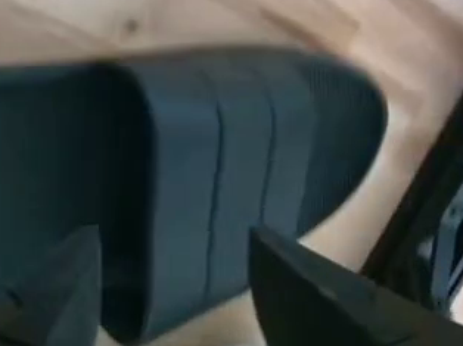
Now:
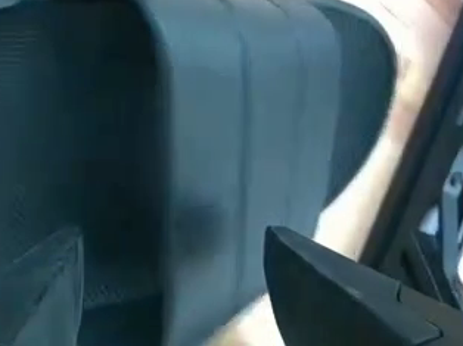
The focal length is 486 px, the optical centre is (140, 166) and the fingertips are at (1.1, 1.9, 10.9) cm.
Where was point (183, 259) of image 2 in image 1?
[161, 258]
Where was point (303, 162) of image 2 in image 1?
[273, 198]
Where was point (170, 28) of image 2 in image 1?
[159, 101]
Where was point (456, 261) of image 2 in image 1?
[447, 285]
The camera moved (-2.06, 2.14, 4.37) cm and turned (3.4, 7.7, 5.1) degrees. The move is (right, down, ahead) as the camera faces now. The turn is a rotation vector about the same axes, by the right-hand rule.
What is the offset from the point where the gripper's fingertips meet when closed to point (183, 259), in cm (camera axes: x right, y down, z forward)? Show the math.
Same point in image 1: (161, 258)
Lens distortion: small
With the camera's turn undone = (161, 258) rotated by (-3.4, -7.7, -5.1) degrees = (105, 289)
Parallax in x = 105 - 183 = -78 px
Pixels from centre = 105 - 140 = -35 px
Depth = (focal length * move right - pixels from centre * move ahead) / parallax = (486 * (-2.06) - (-35) * 4.37) / (-78) = (-1001.16 - (-152.95)) / (-78) = -848.21 / (-78) = 10.9 cm
Right of the camera = (x - centre x) * depth / focal length = (183 - 140) * 10.9 / 486 = 1.0 cm
Down from the camera = (y - centre y) * depth / focal length = (259 - 166) * 10.9 / 486 = 2.1 cm
From the fingertips = (right, down, depth) - fingertips = (1.0, 2.1, 10.9) - (1.1, 1.9, 10.9) = (-0.1, 0.2, 0.0) cm
Between the fingers? yes
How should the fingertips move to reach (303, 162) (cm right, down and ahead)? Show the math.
Same point in image 1: (273, 198)
Lens distortion: small
With the camera's turn undone = (273, 198) rotated by (-3.4, -7.7, -5.1) degrees = (209, 217)
Parallax in x = 209 - 303 = -94 px
Pixels from centre = 209 - 140 = 69 px
Depth = (focal length * move right - pixels from centre * move ahead) / parallax = (486 * (-2.06) - 69 * 4.37) / (-94) = (-1001.16 - 301.53) / (-94) = -1302.69 / (-94) = 13.9 cm
Right of the camera = (x - centre x) * depth / focal length = (303 - 140) * 13.9 / 486 = 4.7 cm
Down from the camera = (y - centre y) * depth / focal length = (162 - 166) * 13.9 / 486 = -0.1 cm
From the fingertips = (right, down, depth) - fingertips = (4.7, -0.1, 13.9) - (1.1, 1.9, 10.9) = (3.6, -2.0, 3.0) cm
Between the fingers? no
